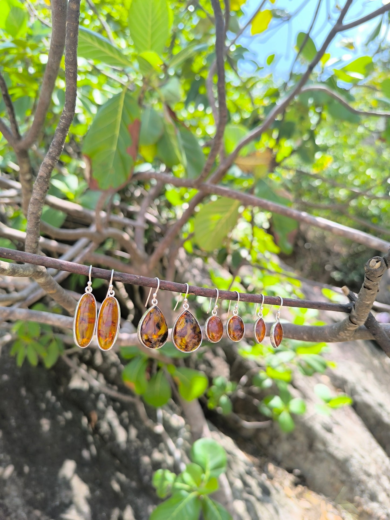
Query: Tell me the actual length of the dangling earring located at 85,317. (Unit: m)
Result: Roughly 0.050 m at its longest.
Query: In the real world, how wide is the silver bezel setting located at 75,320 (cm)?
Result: It measures about 1.4 cm.
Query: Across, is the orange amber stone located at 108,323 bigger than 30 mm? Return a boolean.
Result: False
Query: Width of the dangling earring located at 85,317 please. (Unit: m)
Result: Just about 0.013 m.
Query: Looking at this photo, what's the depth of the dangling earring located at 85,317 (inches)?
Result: Approximately 9.6 in.
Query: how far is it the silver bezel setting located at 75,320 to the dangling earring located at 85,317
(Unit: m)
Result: roughly 0.006 m
